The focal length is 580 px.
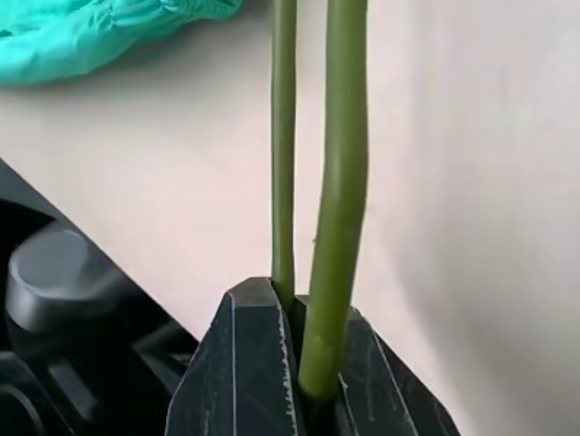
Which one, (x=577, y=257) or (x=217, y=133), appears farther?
(x=217, y=133)

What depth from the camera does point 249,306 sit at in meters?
0.077

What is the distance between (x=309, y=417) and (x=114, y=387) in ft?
0.955

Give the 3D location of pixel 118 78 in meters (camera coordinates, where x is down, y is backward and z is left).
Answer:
(-0.048, -0.198, 0.059)

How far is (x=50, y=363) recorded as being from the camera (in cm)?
33.4

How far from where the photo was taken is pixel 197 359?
6.9 centimetres

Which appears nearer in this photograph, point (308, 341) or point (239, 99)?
point (308, 341)

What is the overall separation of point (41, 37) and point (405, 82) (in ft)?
0.427

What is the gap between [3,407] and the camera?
0.960ft

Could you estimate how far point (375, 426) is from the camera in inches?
2.40

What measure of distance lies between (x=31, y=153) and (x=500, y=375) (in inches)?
7.62

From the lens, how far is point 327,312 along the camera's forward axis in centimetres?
6.3

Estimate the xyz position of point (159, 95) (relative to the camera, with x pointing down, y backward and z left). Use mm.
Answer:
(-39, -186, 42)

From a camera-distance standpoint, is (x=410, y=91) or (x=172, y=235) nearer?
(x=410, y=91)

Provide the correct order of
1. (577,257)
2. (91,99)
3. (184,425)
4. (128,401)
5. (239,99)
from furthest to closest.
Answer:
(128,401) > (91,99) > (239,99) > (577,257) > (184,425)

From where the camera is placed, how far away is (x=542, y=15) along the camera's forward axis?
0.124 m

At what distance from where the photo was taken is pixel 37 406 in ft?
0.983

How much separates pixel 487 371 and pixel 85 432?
241 mm

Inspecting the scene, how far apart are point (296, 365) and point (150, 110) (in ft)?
0.454

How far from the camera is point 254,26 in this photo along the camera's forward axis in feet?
0.535

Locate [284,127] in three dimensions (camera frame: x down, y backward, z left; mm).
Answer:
(-15, -100, 1)

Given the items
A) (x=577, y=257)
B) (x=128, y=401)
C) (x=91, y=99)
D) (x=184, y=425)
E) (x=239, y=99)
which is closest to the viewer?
(x=184, y=425)

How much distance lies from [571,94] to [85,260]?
36.3 cm
